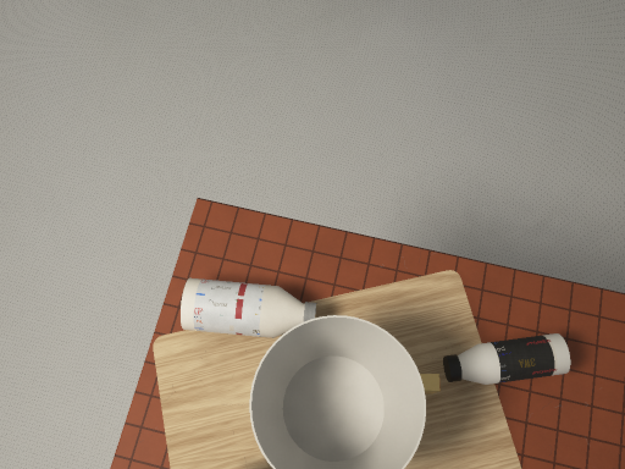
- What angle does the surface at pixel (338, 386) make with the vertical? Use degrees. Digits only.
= 90
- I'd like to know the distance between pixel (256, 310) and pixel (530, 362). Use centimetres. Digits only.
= 31.1
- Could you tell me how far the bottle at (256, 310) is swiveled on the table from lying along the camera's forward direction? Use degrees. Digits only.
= 84
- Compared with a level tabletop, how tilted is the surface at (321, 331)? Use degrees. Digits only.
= 81
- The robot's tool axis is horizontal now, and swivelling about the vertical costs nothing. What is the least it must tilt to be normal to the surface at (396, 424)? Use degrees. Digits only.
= 12
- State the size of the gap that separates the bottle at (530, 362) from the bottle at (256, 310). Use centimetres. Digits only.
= 15.4
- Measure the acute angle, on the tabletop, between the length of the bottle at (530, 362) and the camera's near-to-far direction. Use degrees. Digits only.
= 83
